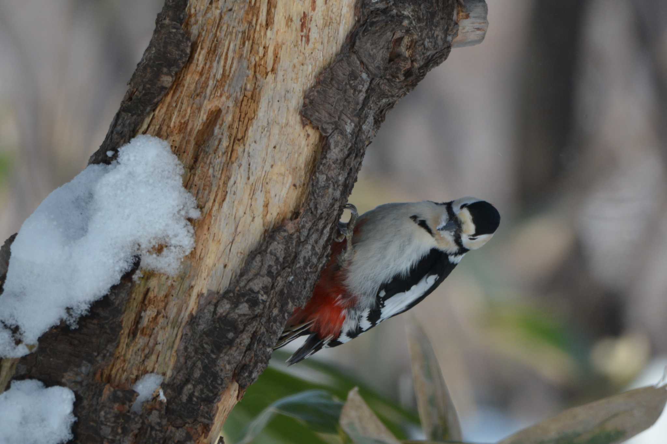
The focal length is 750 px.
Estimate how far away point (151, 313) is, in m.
0.363
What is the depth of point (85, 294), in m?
0.350
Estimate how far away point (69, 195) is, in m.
0.363
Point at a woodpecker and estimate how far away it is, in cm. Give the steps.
Pixel: (387, 267)
Edges: (275, 347), (485, 201)
Span in the image = √((485 - 275)² + (347 - 201)²) = 256 px
Physical span ≈ 17.5 cm
Distance = focal length · physical span / span in the image = 750 · 17.5 / 256 = 51.3 cm
